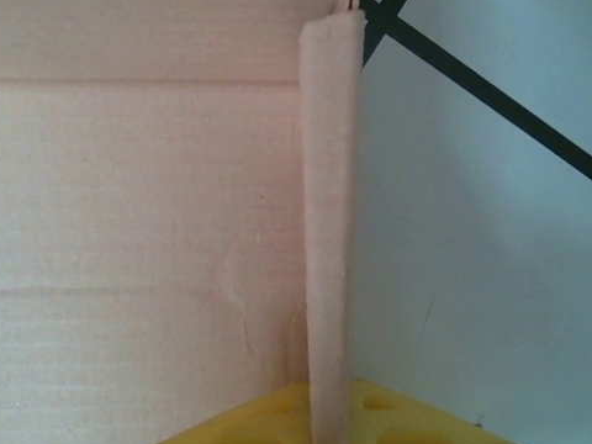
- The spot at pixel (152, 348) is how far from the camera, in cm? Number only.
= 9.1
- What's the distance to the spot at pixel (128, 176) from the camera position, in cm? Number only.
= 8.9
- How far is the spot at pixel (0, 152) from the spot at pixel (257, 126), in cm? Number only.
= 4.6
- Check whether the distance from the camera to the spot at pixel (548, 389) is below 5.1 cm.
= no
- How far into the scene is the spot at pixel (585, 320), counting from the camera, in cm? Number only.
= 9.9
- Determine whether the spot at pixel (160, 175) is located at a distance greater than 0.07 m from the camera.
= yes
